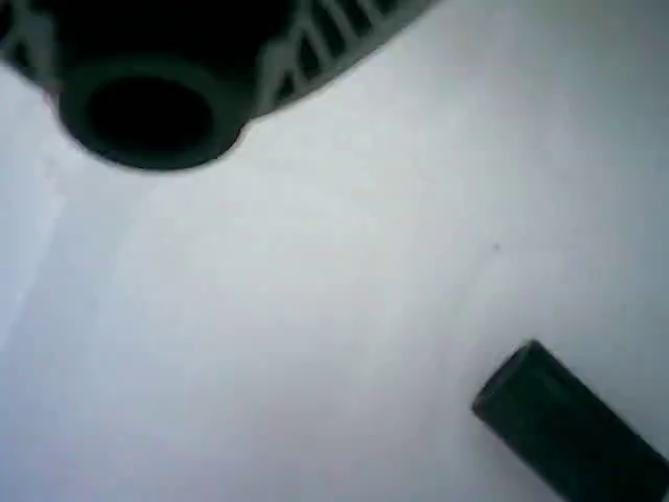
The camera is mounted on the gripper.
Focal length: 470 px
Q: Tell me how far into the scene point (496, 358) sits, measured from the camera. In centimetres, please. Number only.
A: 24.2
